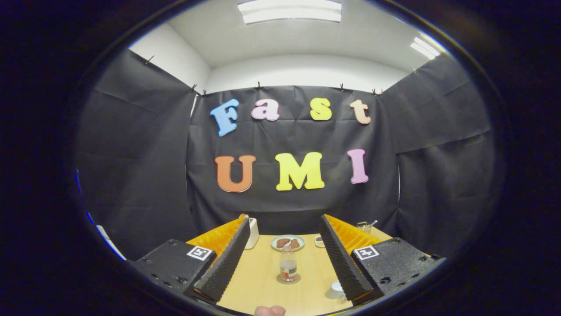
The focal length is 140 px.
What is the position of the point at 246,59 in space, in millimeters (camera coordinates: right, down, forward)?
(-583, -1841, 1580)

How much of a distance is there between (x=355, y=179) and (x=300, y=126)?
640mm

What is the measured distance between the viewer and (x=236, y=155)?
102.9 cm

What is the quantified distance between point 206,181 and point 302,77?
1.64 metres

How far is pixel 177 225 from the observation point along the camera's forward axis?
0.74 metres

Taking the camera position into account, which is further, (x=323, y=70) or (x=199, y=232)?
(x=323, y=70)

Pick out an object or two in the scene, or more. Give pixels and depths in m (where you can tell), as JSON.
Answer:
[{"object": "coaster", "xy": [297, 278]}, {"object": "cup", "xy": [336, 290]}, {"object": "plate", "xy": [273, 245], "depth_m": 0.672}]

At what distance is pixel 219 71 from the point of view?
61.69 inches

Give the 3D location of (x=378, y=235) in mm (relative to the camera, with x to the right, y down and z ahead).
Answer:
(581, 507, 640)

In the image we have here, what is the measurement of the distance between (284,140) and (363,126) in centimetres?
73.6

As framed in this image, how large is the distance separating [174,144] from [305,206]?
112.9cm

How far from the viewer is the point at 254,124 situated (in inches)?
42.27

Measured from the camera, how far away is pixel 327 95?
1149 mm

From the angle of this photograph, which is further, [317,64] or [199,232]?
[317,64]

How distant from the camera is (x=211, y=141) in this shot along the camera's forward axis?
3.457 feet

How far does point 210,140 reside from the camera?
1.05 metres

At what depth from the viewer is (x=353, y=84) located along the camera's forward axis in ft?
4.52
